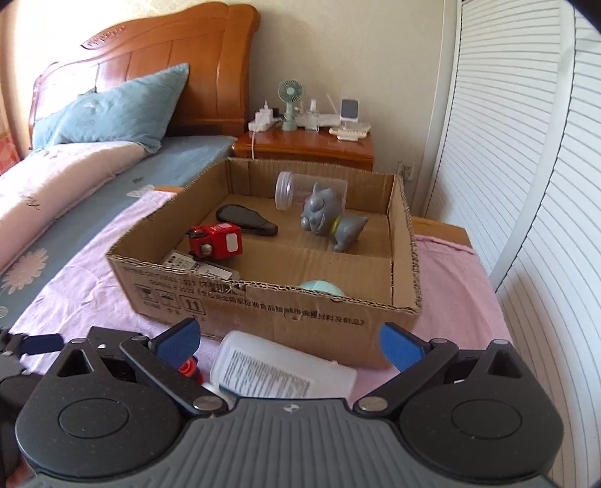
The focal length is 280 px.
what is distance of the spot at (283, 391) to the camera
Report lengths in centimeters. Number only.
14.2

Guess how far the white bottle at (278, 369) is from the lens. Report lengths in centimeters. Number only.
14.9

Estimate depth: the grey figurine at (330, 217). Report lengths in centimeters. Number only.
29.4

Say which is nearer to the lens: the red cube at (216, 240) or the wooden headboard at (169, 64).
red cube

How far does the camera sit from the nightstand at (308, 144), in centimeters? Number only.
87.2

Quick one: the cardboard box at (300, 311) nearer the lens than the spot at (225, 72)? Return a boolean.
true

